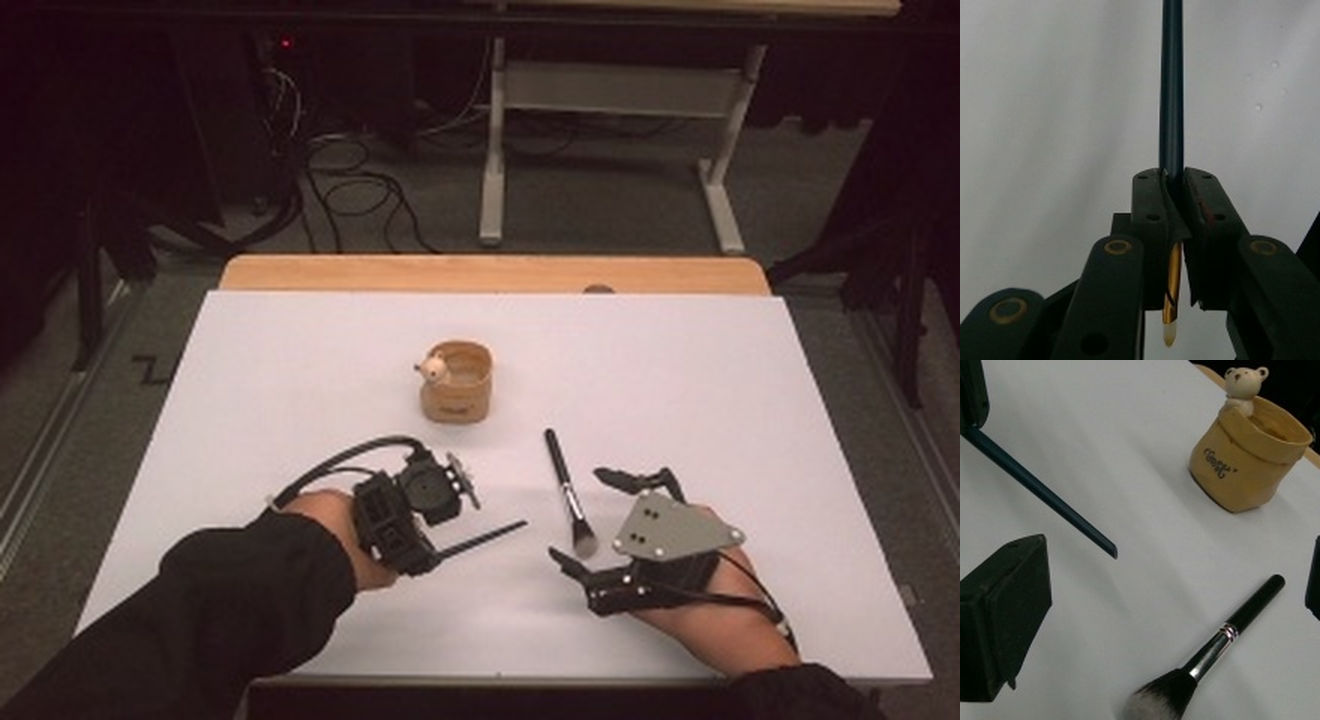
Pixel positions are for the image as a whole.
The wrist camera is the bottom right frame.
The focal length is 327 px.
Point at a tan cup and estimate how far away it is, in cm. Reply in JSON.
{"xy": [1248, 458], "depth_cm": 25.8}
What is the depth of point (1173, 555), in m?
0.235
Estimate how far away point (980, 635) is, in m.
0.063
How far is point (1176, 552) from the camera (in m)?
0.238
